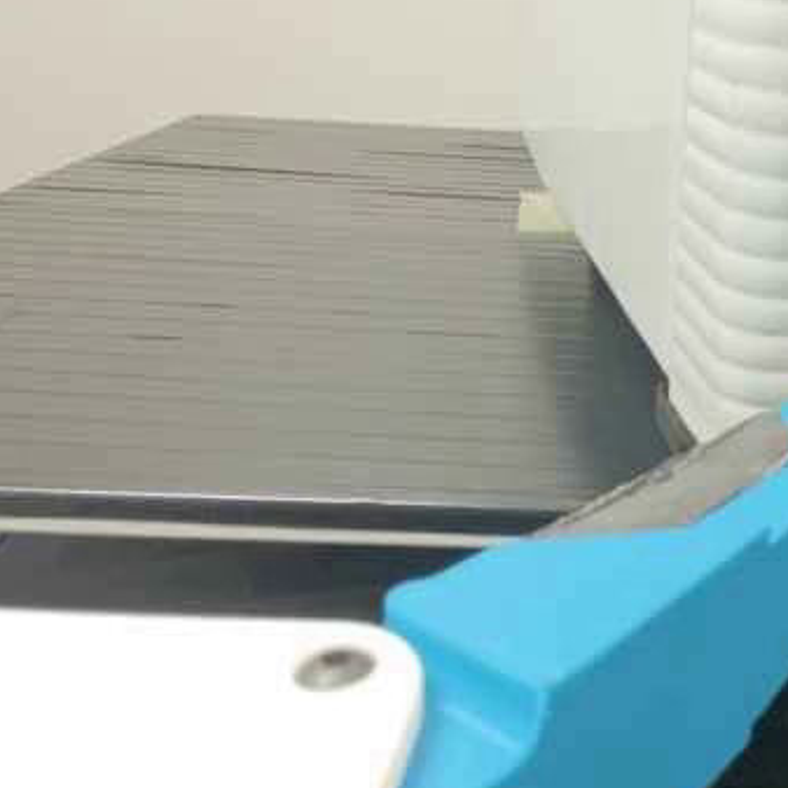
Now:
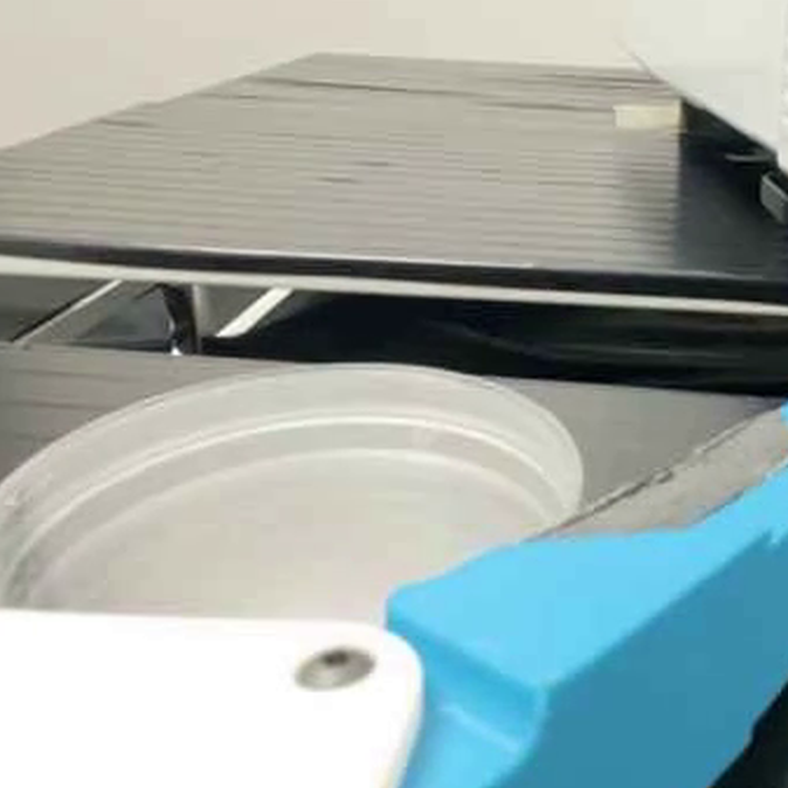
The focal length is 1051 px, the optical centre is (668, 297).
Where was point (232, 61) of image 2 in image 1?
[97, 123]
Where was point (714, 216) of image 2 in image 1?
[611, 387]
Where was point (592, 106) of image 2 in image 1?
[491, 193]
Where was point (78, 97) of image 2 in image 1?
out of view
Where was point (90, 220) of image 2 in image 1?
out of view
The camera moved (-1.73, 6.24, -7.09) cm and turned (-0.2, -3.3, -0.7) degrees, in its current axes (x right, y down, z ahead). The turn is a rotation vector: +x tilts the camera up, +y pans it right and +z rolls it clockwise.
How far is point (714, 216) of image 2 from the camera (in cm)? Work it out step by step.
Same point in image 1: (611, 387)
Lens distortion: small
With the camera's turn undone = (611, 387) rotated by (0.2, 3.3, 0.7) degrees = (671, 383)
Parallax in y = 383 - 216 = 167 px
Pixels from centre = 383 - 297 = 86 px
Depth = (focal length · move down - pixels from centre · move ahead) / parallax = (1051 · 6.24 - 86 · (-7.09)) / 167 = (6558.24 - (-609.74)) / 167 = 7167.98 / 167 = 42.9 cm
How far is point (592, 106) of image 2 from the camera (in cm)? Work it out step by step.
Same point in image 1: (491, 193)
Lens distortion: small
With the camera's turn undone = (491, 193) rotated by (0.2, 3.3, 0.7) degrees = (554, 188)
Parallax in y = 188 - 106 = 82 px
Pixels from centre = 188 - 297 = -109 px
Depth = (focal length · move down - pixels from centre · move ahead) / parallax = (1051 · 6.24 - (-109) · (-7.09)) / 82 = (6558.24 - 772.81) / 82 = 5785.43 / 82 = 70.6 cm
